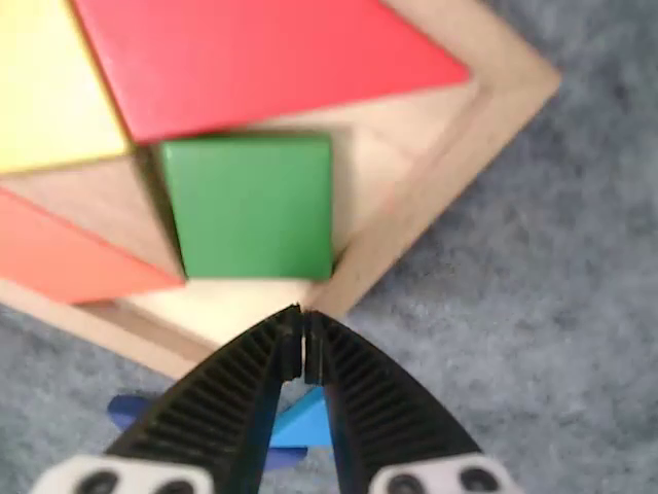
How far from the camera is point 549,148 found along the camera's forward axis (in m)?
0.108

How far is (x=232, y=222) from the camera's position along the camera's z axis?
11.1 cm

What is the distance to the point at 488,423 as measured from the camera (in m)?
0.158

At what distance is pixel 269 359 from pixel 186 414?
0.073 feet

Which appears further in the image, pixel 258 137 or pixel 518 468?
pixel 518 468

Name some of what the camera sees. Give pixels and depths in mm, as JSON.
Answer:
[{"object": "red triangle", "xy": [258, 62], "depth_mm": 91}, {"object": "yellow triangle", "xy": [51, 93], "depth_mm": 94}, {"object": "green square", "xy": [249, 206], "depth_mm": 108}]

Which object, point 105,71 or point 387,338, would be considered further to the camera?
point 387,338

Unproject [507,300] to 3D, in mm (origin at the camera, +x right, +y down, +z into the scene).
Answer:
(51, 16, 131)

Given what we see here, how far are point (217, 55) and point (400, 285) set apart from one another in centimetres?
7.6

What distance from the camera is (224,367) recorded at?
10.0cm

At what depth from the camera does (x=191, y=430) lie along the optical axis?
0.274ft

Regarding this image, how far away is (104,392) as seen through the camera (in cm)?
15.7

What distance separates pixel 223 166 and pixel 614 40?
8.6cm

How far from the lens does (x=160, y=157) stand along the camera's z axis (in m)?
0.110

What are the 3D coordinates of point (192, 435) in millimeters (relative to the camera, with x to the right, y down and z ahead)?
(-23, 34, 82)

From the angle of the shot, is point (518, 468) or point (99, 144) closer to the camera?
point (99, 144)

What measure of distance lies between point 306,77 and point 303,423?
0.354ft

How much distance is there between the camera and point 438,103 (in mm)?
101
